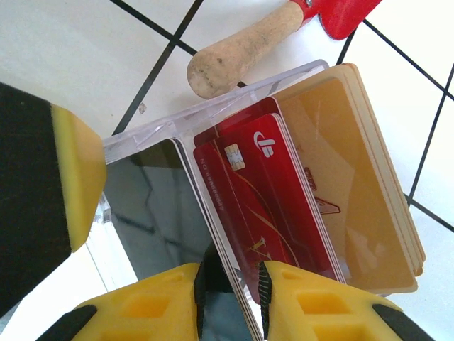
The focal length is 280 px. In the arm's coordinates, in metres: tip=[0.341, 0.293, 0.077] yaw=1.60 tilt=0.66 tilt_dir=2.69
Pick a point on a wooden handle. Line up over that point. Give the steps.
Wooden handle: at (220, 65)
Where the gripper would land: (229, 274)
Error right in the picture ~ 0.001 m
Error up in the picture ~ 0.082 m
Picture right, in the arm's axes = (cos(yaw), sin(yaw)) = (cos(1.60), sin(1.60)) = (-0.029, 1.000)
Picture up, in the arm's axes = (-sin(yaw), cos(yaw)) = (-1.000, -0.029)
Move = error right * picture right + error up * picture up = 0.001 * (-0.029, 1.000) + 0.082 * (-1.000, -0.029) = (-0.082, -0.001) m
Goal = tip + move = (0.341, 0.293) + (-0.082, -0.001) = (0.259, 0.292) m
Length of the move = sqrt((-0.082)**2 + (-0.001)**2) = 0.082 m
Already lined up (within 0.02 m)? 0.082 >= 0.02, so no
